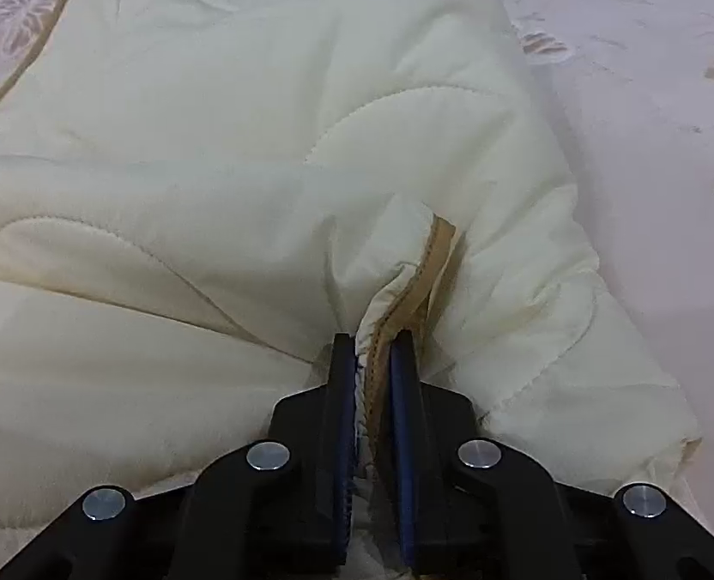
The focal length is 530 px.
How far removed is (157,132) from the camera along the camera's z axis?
15.7 cm

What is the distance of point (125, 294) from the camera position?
13.1 cm

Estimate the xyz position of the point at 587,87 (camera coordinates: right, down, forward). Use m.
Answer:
(0.090, -0.077, 0.181)

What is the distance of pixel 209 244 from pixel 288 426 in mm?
54

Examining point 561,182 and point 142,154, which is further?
point 142,154

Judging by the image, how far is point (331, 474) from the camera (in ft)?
0.261

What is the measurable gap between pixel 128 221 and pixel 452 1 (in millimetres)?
122

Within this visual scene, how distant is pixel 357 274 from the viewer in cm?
12.3

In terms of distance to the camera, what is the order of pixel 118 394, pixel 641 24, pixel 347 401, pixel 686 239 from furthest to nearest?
pixel 641 24 → pixel 686 239 → pixel 118 394 → pixel 347 401

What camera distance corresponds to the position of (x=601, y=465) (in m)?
0.093

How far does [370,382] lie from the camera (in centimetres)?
11.0

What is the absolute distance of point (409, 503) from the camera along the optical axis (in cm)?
7.4

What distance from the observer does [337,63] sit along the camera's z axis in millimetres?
152

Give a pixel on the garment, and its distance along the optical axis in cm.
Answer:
(202, 203), 12.7 cm

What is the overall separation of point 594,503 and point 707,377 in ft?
0.239

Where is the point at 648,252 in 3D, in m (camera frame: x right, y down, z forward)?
(0.086, -0.009, 0.141)

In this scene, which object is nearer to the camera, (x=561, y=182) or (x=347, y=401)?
(x=347, y=401)

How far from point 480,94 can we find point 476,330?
2.55 inches
